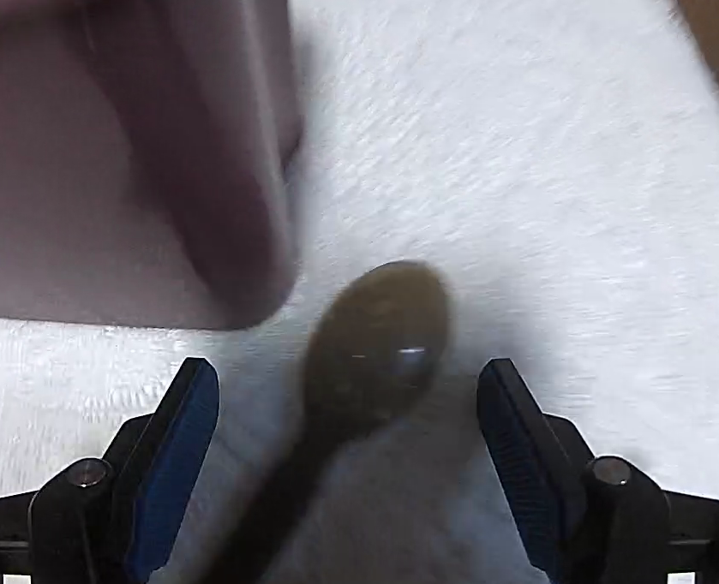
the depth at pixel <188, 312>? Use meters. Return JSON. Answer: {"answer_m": 0.125}
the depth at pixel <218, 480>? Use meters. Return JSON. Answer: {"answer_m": 0.119}
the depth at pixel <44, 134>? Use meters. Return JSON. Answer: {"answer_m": 0.063}
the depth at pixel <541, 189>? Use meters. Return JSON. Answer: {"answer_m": 0.150}
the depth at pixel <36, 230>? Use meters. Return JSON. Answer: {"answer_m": 0.088}
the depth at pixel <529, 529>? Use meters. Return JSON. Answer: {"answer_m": 0.076}
